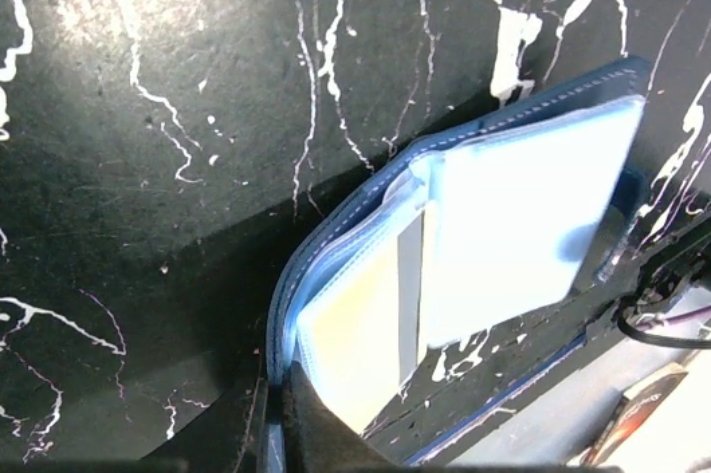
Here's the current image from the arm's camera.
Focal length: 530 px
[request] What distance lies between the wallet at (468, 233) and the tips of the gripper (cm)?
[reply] about 7.3 centimeters
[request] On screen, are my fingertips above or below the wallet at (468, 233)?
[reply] below
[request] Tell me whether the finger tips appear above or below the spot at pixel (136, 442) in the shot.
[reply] above
